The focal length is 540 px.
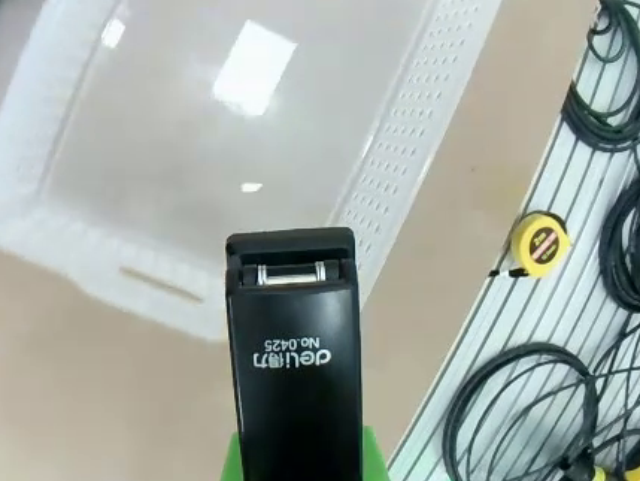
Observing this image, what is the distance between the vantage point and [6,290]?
0.322 meters

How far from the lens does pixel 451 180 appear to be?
38.2 centimetres

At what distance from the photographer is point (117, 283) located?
0.874ft

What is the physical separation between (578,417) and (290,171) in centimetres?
57.3

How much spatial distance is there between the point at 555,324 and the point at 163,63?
53.2cm

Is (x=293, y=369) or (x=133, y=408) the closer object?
(x=293, y=369)

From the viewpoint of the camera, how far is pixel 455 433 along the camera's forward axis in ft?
1.955

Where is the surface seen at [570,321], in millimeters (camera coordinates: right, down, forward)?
(316, 94, 620)

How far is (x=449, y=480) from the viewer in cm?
61.1

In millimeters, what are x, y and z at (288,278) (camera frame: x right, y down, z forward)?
(-6, 8, 112)

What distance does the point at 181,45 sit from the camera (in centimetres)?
31.9

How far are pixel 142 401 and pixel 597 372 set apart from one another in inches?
22.99

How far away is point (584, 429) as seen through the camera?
659 millimetres

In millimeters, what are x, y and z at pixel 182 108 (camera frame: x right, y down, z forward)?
(-85, -85, 327)

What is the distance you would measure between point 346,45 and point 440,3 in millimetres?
72

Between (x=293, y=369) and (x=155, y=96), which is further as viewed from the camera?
(x=155, y=96)

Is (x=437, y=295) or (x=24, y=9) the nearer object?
(x=24, y=9)

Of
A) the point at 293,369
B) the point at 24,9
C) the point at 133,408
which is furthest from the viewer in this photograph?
the point at 133,408

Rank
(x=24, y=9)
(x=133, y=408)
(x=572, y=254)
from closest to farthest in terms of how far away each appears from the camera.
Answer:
(x=24, y=9)
(x=133, y=408)
(x=572, y=254)

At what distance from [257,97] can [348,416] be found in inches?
10.34

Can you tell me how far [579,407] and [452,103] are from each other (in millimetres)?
559

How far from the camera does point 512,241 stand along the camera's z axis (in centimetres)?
54.4

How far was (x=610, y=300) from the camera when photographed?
629 mm
